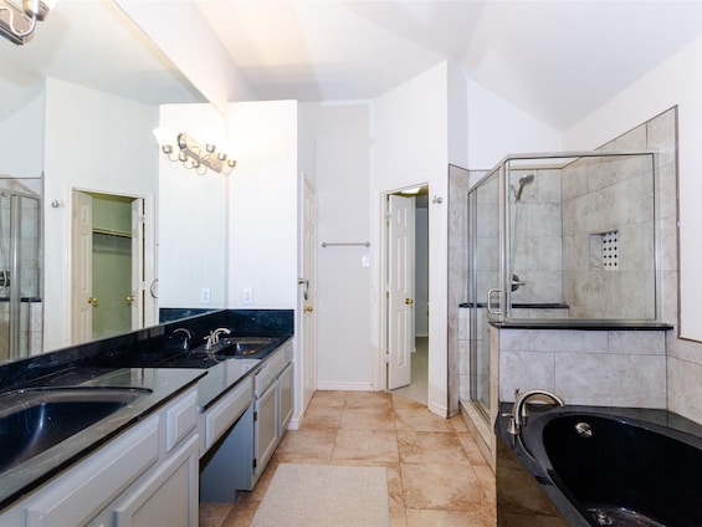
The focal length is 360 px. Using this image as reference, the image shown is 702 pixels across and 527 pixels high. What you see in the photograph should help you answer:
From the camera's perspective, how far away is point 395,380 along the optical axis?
375 centimetres

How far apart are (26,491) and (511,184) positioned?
2770mm

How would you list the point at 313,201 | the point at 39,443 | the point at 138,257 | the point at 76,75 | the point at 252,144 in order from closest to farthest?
the point at 39,443
the point at 76,75
the point at 138,257
the point at 252,144
the point at 313,201

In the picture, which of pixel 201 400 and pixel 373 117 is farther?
pixel 373 117

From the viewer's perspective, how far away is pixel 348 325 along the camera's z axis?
12.1 ft

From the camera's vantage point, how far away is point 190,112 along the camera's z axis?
2.30 m

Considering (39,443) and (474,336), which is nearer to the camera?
(39,443)

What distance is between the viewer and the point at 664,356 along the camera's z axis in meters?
2.07

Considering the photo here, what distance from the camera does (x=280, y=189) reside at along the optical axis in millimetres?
2824

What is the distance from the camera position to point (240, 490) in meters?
1.93

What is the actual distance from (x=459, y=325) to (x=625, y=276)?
1.21 metres

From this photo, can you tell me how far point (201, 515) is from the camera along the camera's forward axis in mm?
1847

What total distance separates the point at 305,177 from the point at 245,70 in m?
1.12

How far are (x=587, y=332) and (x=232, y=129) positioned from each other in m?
2.84

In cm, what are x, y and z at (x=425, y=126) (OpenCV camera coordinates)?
(66, -122, 321)

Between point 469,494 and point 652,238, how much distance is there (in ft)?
5.94

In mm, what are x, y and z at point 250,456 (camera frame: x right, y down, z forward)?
(-542, 1035, 1903)

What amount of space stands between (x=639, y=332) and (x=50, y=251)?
286 centimetres

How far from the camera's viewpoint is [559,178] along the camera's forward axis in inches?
115

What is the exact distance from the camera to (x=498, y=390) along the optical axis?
6.94 ft

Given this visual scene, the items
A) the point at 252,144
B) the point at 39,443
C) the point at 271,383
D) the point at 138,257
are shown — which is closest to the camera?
the point at 39,443

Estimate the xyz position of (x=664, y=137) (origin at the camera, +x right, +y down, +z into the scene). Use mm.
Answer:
(1749, -707, 2075)

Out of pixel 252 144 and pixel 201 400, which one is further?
pixel 252 144
